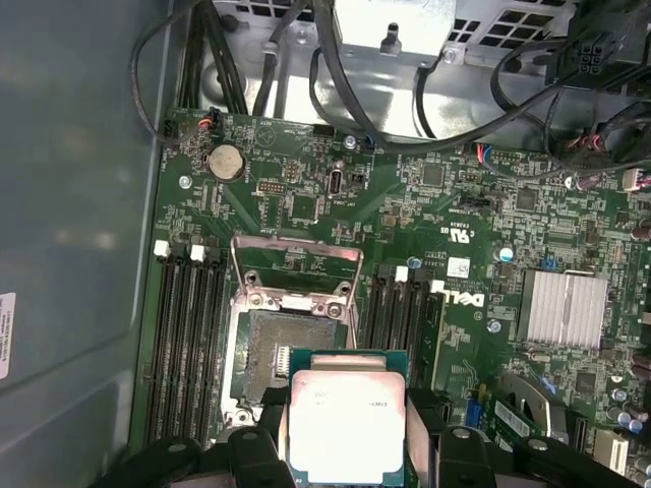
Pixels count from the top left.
Reading the photo right to left like a line of Arabic text, do you come to the silver heatsink seen at (564, 305) after or before the photo's centre? before
Which side border of the image, left or right, has more space between it and the silver heatsink seen at (564, 305)? left
